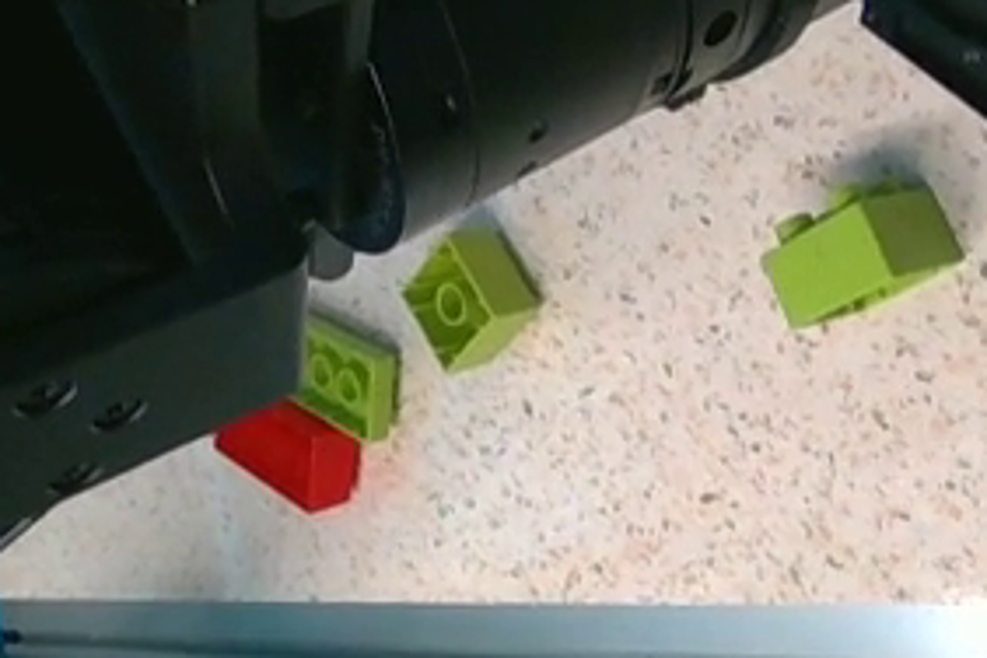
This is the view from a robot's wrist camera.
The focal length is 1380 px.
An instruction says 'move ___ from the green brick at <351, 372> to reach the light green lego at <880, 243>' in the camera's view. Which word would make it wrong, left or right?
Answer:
left
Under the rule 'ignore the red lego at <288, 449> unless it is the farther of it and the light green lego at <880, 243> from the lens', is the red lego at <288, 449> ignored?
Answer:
no
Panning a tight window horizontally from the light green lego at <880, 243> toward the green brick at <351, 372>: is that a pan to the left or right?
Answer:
left
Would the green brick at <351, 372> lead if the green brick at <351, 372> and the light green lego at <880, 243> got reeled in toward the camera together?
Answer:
no
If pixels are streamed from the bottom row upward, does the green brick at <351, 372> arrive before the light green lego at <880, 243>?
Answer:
yes
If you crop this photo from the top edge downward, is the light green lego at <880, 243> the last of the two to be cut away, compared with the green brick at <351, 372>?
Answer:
no
